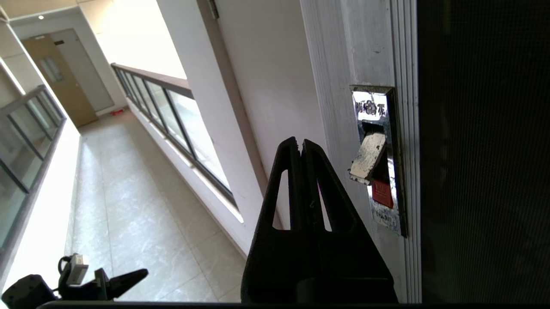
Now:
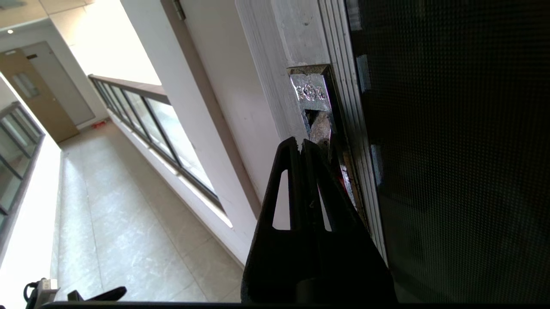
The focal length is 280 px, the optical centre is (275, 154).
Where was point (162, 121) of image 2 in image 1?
[180, 113]
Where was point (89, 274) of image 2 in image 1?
[100, 256]
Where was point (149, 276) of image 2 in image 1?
[158, 264]
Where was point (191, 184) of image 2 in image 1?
[204, 177]
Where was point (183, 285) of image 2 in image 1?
[190, 275]
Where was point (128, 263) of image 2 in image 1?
[138, 249]
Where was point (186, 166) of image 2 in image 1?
[201, 159]
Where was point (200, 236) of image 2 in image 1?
[209, 229]
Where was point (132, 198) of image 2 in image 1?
[145, 187]
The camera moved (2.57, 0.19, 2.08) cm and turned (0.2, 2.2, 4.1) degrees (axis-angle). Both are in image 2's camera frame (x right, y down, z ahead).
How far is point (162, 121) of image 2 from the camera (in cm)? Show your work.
In image 1: (180, 113)
Lens distortion: small
Corrected for the turn = (180, 113) rotated by (-0.2, -2.2, -4.1) degrees = (165, 121)
Parallax in x = 165 − 162 = 3 px, too small to triangulate
Estimated depth ≈ 200.9 cm
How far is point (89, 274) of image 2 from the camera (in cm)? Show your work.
In image 1: (100, 256)
Lens distortion: small
Corrected for the turn = (100, 256) rotated by (-0.2, -2.2, -4.1) degrees = (93, 273)
Parallax in x = 93 − 89 = 4 px, too small to triangulate
Estimated depth ≈ 242.0 cm
